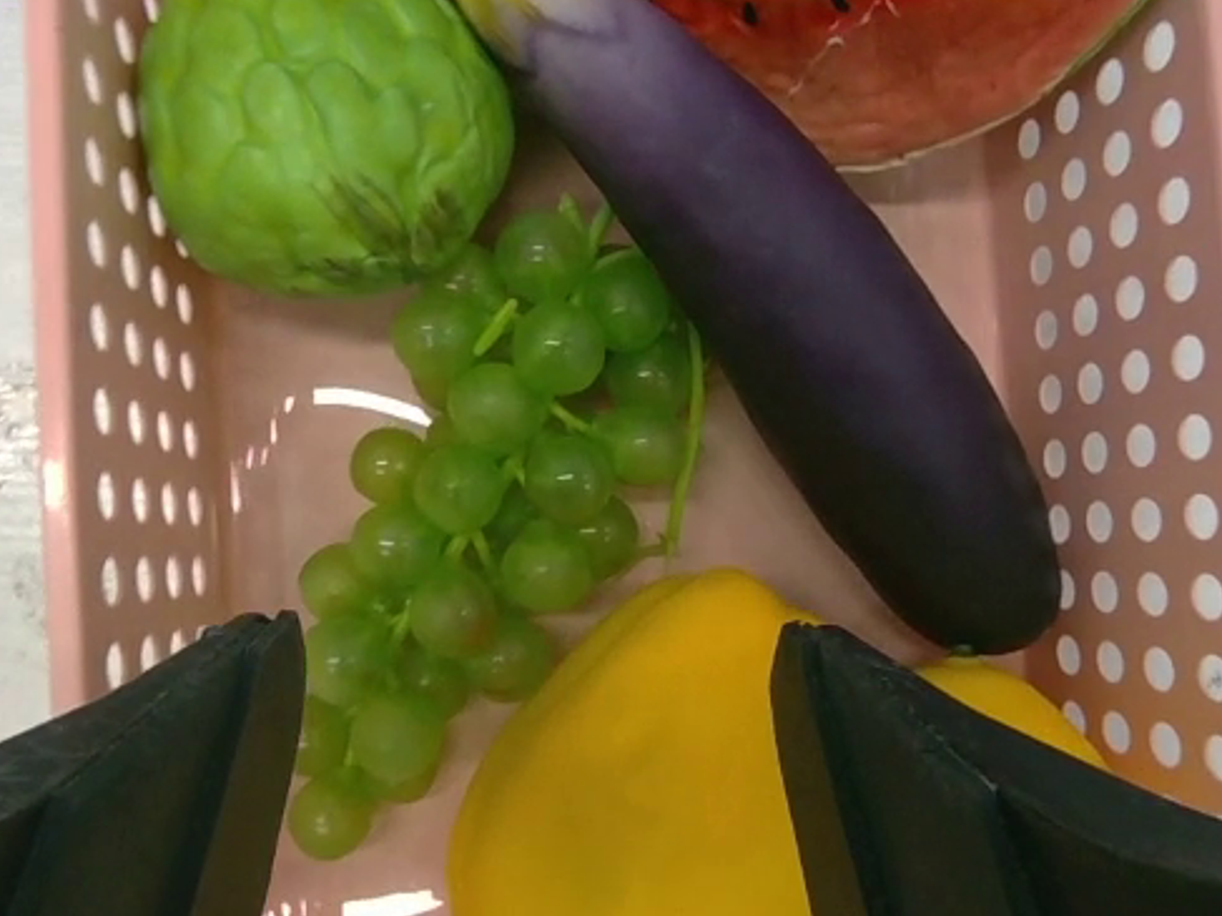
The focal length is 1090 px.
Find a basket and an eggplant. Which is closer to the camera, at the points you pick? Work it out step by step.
Basket: pixel (1070, 222), depth ≈ 23.6 cm
Eggplant: pixel (856, 377), depth ≈ 21.2 cm
Compare the depths: 21.2 < 23.6
Answer: eggplant
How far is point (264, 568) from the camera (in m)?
0.255
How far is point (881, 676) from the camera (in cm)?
11.6
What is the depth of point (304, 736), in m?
0.229
